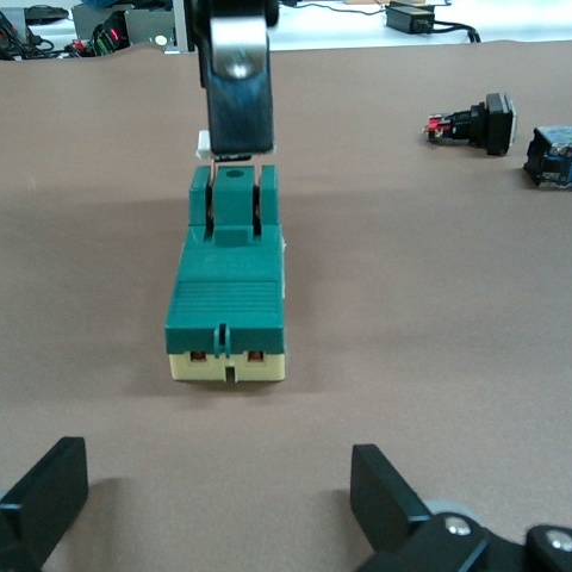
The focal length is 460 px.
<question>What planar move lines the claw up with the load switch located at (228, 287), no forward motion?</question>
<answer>Right 2 mm, up 62 mm.</answer>
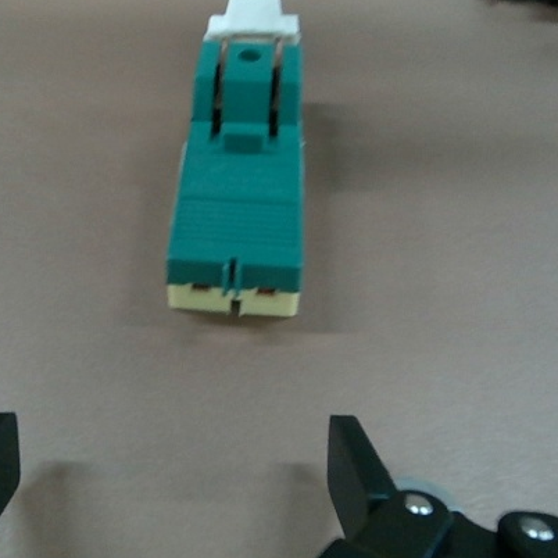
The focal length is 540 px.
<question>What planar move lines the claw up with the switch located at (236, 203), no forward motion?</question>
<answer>Right 20 mm, up 74 mm.</answer>
